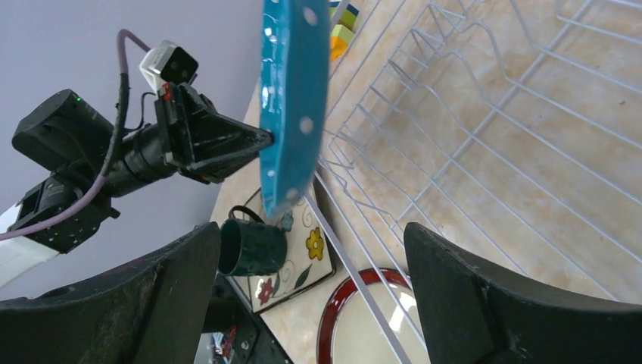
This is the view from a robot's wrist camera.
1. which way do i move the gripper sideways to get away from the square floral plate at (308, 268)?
Right
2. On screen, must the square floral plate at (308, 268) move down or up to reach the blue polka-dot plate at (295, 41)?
Up
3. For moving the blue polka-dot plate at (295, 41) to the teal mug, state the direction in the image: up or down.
Down
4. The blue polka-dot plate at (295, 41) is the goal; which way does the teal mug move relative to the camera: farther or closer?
Closer
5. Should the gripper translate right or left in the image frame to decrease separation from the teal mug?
Left
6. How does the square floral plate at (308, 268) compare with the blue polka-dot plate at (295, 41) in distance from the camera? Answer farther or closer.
Farther
